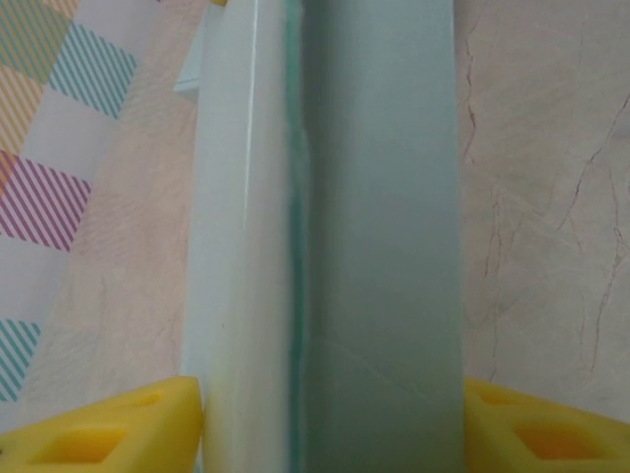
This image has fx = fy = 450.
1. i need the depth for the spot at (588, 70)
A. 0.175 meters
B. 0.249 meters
A
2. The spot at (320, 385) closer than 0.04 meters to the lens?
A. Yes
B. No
B
